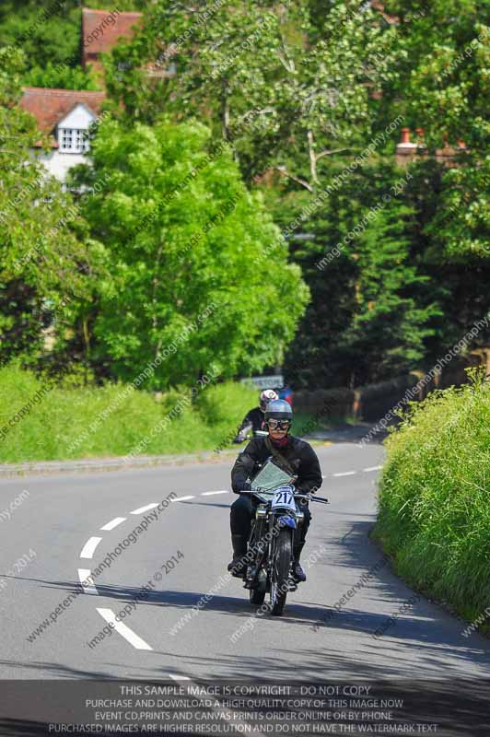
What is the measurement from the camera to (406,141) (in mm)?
68750

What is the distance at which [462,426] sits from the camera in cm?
1466

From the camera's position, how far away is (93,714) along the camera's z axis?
7.50m

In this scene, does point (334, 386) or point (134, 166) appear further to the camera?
point (334, 386)

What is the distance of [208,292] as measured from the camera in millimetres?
36500

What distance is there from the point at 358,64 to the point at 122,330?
16.0 metres

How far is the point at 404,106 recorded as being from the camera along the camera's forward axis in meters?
51.4

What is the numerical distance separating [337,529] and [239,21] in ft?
99.5

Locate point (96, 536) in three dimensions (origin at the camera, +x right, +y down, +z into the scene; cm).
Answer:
(-204, 231, 1770)

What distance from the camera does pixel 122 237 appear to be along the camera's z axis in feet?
127

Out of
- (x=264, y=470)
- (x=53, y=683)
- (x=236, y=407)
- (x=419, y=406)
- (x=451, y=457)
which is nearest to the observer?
(x=53, y=683)

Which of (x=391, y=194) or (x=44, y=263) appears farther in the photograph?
(x=391, y=194)

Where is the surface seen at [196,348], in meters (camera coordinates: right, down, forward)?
(-1.41, -0.58, 37.50)

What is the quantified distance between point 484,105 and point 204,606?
1212 inches

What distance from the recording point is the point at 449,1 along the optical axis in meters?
42.6

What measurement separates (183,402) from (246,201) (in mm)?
6356

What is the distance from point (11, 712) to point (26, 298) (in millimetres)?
35010

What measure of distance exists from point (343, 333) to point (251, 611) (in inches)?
1449

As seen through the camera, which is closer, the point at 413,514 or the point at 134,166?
the point at 413,514

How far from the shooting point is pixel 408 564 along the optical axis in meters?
14.6

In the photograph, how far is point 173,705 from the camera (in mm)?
7793

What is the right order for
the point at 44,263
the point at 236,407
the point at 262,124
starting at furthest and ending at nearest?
the point at 262,124 → the point at 236,407 → the point at 44,263

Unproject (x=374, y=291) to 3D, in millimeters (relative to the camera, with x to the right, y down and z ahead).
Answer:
(4707, -2797, 46906)
